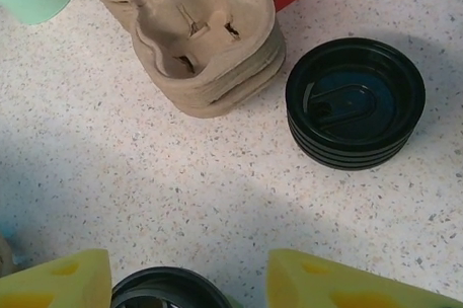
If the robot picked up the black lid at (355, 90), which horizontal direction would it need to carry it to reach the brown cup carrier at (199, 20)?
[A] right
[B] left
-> B
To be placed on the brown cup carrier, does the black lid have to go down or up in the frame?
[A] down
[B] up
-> B
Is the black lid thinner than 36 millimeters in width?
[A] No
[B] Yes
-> A
